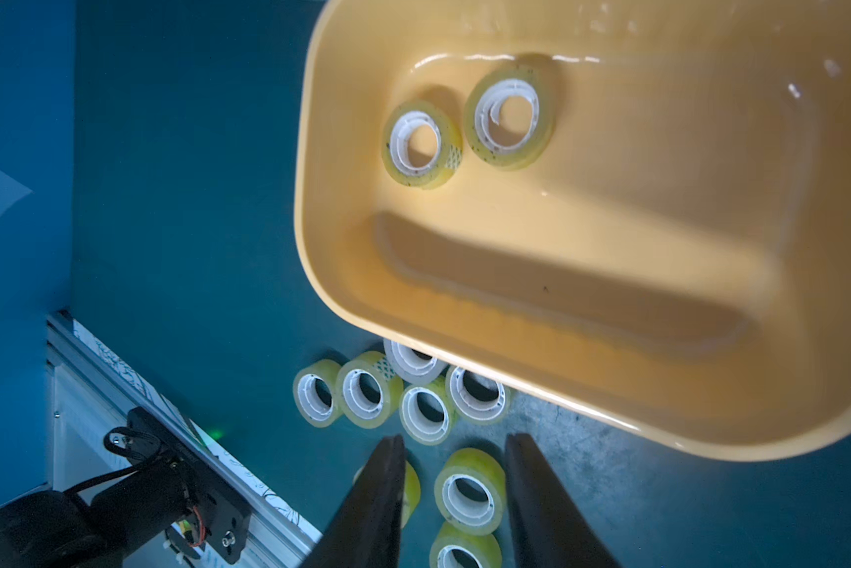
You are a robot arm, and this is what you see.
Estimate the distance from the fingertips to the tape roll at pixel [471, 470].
The fingertips are 144 millimeters from the tape roll at pixel [471, 470].
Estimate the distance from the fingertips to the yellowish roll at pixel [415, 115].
The fingertips are 172 millimeters from the yellowish roll at pixel [415, 115].
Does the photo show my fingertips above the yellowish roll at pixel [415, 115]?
No.
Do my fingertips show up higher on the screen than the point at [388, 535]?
Yes.
